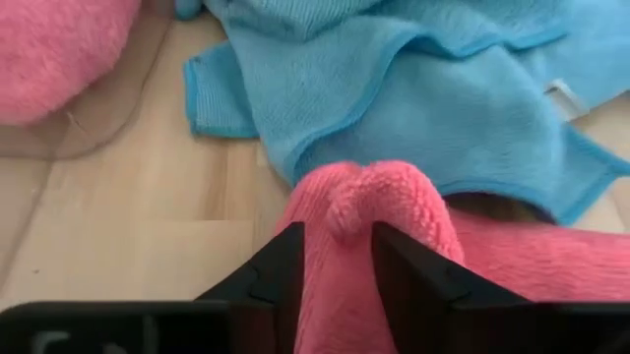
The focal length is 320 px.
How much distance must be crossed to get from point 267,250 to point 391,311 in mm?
39

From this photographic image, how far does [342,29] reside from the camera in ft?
0.45

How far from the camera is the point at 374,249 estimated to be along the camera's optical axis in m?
0.10

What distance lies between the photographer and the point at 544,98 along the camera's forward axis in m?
0.12

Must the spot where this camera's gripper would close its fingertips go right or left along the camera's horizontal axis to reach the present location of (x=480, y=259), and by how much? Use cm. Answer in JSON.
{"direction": "right", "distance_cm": 4.6}

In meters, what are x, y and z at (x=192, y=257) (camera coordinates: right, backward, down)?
(-0.048, -0.126, 0.031)

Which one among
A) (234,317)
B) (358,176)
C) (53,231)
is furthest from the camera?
(53,231)

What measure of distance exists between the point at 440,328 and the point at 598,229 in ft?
0.40

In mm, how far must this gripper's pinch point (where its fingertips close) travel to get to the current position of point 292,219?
18

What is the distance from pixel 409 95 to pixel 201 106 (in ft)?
0.31

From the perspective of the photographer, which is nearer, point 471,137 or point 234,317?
point 234,317

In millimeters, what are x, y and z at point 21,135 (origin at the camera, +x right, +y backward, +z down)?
(-139, -151, -21)

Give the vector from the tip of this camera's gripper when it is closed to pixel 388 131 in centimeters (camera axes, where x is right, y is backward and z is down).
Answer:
(2.1, -2.5, -3.8)

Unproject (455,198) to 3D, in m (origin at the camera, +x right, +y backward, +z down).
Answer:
(0.061, -0.136, 0.008)

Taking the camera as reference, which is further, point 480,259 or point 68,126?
point 68,126

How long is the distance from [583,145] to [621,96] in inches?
2.86

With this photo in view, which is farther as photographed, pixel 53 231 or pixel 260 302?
pixel 53 231

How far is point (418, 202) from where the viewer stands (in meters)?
0.09

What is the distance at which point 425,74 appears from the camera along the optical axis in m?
0.13

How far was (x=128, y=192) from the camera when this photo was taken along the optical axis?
13.8cm

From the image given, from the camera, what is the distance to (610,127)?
0.528 feet

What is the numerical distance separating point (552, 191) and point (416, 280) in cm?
7.2

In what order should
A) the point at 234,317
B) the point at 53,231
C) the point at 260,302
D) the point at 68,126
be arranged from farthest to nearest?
1. the point at 68,126
2. the point at 53,231
3. the point at 260,302
4. the point at 234,317

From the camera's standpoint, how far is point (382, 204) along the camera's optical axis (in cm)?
9.9

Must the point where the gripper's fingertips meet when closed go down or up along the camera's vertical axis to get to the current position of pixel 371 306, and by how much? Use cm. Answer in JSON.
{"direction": "down", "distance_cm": 2.1}

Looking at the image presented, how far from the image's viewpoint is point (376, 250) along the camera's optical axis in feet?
0.33
